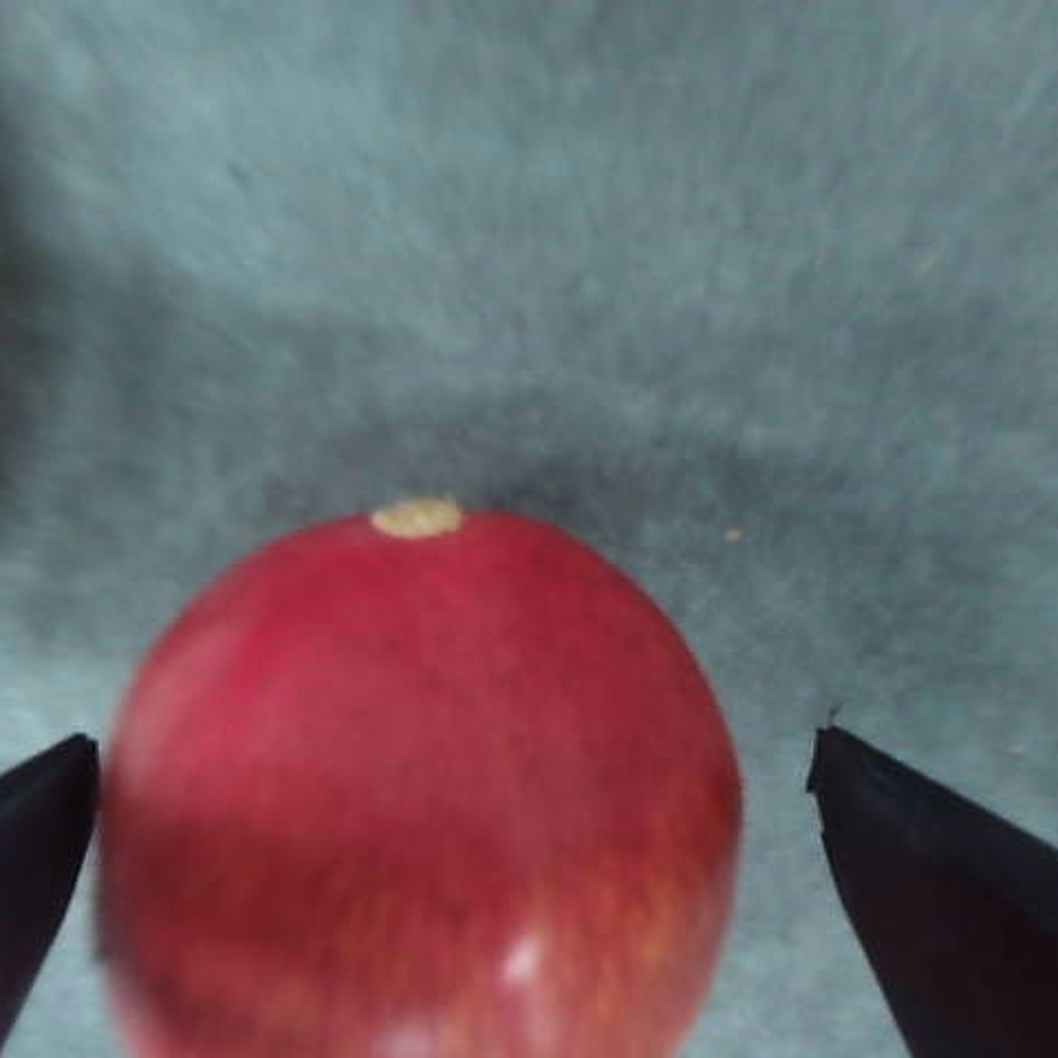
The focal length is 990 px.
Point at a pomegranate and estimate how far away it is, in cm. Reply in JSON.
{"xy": [419, 785], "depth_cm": 9.3}
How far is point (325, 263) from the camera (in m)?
0.162
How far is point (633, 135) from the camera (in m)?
0.154
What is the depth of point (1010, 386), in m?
0.149
